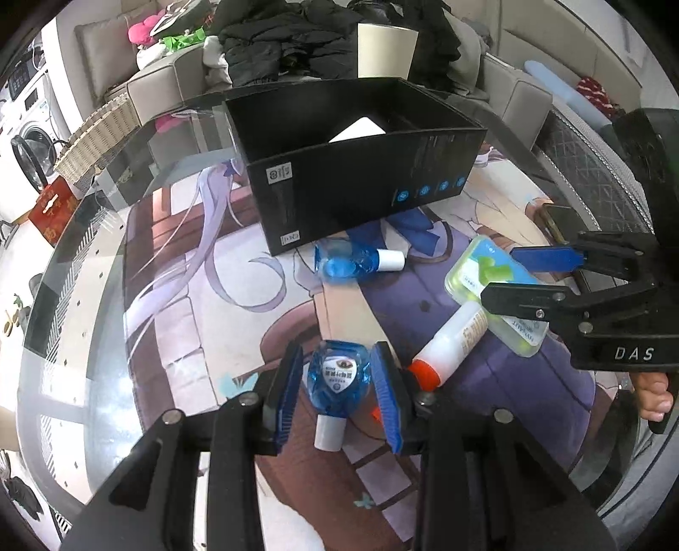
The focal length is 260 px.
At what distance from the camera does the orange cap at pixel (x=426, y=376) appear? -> approx. 11.5 centimeters
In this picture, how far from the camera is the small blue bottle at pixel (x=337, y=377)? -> approx. 11.1 centimeters
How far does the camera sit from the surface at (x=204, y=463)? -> approx. 10.1 centimeters
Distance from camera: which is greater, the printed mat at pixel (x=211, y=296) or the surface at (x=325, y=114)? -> the surface at (x=325, y=114)
